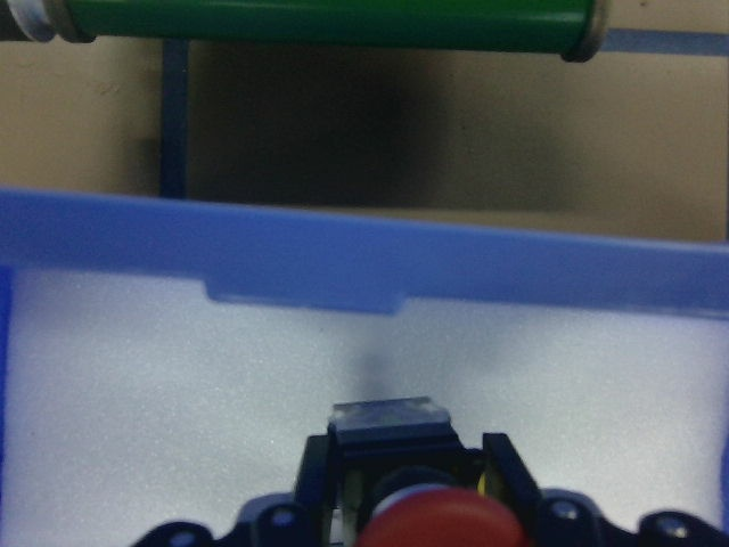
Question: What depth does the camera see the red button located at (437, 515) at (cm)?
Answer: 11.8

Question: How far into the scene is the point at (322, 170), counting from the camera (cm)?
Answer: 21.8

Question: The point at (29, 481) vs the point at (594, 43): is the first one farther from the camera? (Y/N)
Answer: Y

